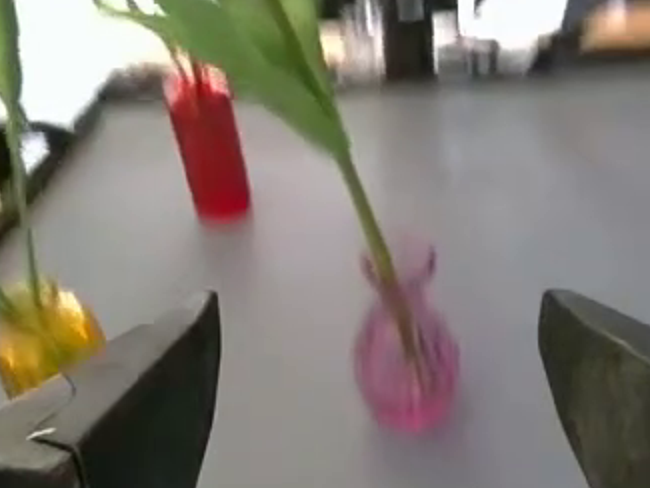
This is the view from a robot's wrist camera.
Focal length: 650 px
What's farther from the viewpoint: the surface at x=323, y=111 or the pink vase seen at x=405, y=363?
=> pink vase seen at x=405, y=363
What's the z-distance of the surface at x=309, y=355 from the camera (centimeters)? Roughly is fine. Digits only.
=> 43
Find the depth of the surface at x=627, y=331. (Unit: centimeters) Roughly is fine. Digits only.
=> 9
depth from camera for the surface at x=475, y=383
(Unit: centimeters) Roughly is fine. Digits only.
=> 40
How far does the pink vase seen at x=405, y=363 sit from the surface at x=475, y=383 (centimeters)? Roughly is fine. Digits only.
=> 7
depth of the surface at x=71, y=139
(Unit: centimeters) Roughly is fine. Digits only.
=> 69
